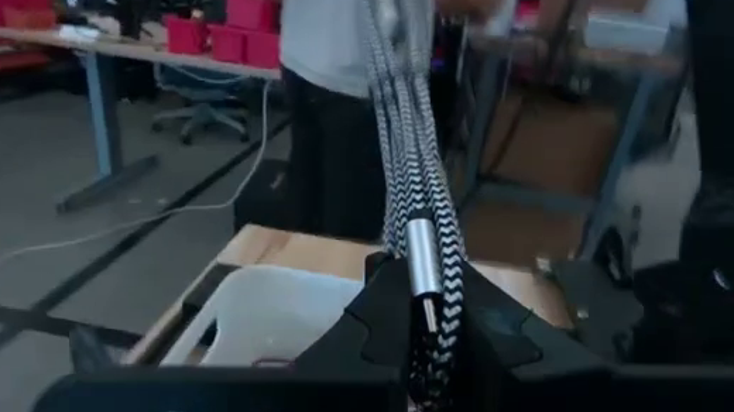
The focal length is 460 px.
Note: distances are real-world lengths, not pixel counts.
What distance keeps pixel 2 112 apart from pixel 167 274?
240.7 cm

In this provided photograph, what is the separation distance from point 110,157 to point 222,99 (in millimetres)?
1091

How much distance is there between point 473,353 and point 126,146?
10.611 ft

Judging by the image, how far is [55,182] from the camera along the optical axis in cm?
236.1

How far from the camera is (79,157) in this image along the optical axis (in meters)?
2.679

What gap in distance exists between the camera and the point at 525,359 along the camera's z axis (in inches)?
2.41

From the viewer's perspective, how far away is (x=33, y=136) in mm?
2879

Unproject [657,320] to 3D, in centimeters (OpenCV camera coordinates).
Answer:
(20.4, 8.1, 31.0)

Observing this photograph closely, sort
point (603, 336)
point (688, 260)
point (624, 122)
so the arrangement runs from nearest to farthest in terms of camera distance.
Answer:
point (688, 260)
point (603, 336)
point (624, 122)

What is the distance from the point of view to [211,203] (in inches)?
91.65

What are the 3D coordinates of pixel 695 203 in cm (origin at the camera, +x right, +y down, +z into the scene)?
(21.0, -0.1, 28.1)

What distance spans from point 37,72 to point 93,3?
1958mm

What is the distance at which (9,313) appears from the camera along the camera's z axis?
1.501 metres

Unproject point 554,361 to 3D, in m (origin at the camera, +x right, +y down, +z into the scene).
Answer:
(0.025, 0.021, 0.060)

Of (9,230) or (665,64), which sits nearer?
(665,64)

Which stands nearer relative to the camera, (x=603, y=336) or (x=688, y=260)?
(x=688, y=260)

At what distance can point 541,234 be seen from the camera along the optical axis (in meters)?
1.949

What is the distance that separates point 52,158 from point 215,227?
122.0cm

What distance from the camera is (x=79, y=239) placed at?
76.14 inches

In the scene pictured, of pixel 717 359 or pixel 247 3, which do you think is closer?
pixel 717 359

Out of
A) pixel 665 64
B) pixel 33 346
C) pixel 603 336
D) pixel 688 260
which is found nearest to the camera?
pixel 688 260

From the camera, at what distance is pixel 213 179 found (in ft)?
8.528

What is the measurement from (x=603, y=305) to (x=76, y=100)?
162.67 inches
